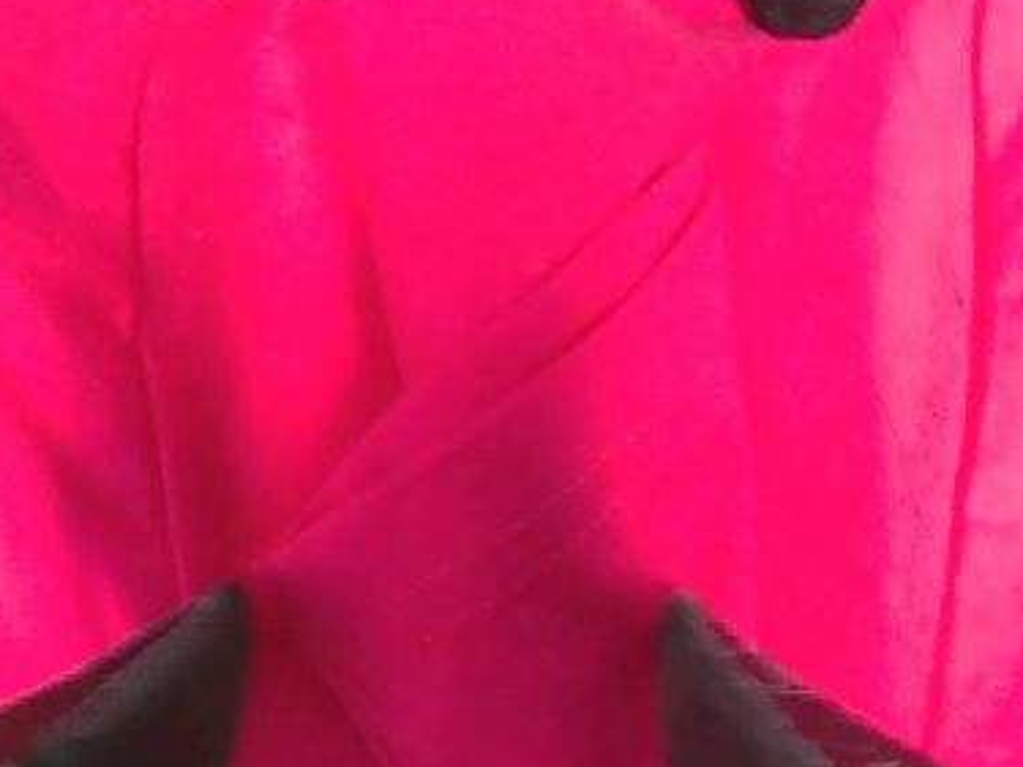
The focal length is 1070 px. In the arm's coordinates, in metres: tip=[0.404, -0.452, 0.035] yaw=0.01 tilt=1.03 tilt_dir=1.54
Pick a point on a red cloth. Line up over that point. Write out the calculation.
Red cloth: pixel (328, 216)
Where the gripper would land: (450, 622)
Gap right in the picture: about -0.019 m
Gap up in the picture: about 0.059 m
Picture right, in the arm's axes = (cos(yaw), sin(yaw)) = (cos(0.01), sin(0.01)) = (1.000, 0.010)
Picture up, in the arm's axes = (-sin(yaw), cos(yaw)) = (-0.010, 1.000)
Move = gap right * picture right + gap up * picture up = -0.019 * (1.000, 0.010) + 0.059 * (-0.010, 1.000) = (-0.020, 0.059) m
Target = tip + move = (0.404, -0.452) + (-0.020, 0.059) = (0.384, -0.393) m
Distance to move = sqrt((-0.020)^2 + 0.059^2) = 0.062 m
Lined up to begin with (within 0.02 m)? 0.062 >= 0.02, so no
